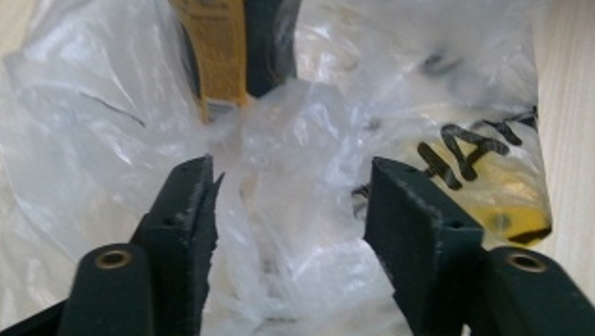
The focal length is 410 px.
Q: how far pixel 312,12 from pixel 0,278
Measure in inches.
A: about 8.6 in
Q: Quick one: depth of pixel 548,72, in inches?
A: about 10.2 in
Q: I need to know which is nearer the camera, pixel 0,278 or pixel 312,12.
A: pixel 0,278
